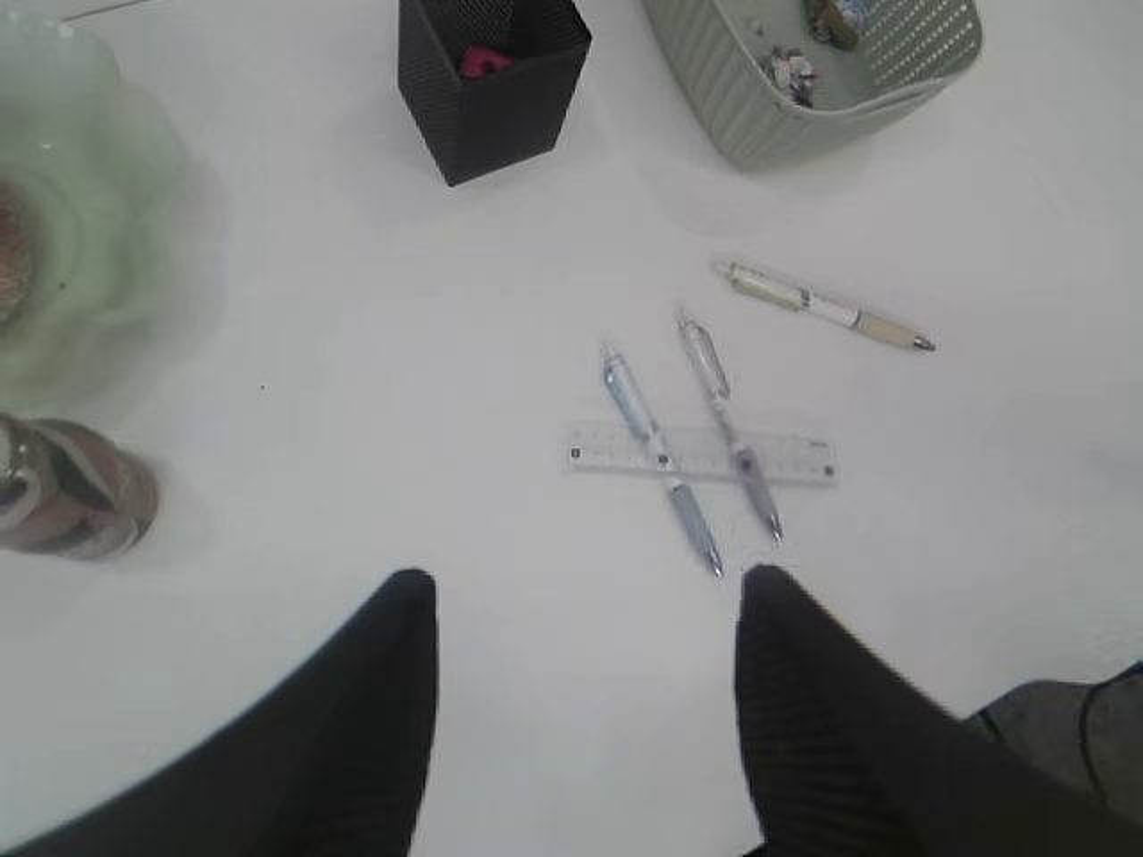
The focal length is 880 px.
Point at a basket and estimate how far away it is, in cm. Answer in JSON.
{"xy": [918, 45], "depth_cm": 53.3}
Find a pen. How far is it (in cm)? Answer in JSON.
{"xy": [620, 384], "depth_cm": 49.7}
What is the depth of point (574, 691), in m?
0.459
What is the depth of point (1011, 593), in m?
0.522
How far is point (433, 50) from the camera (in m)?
0.419
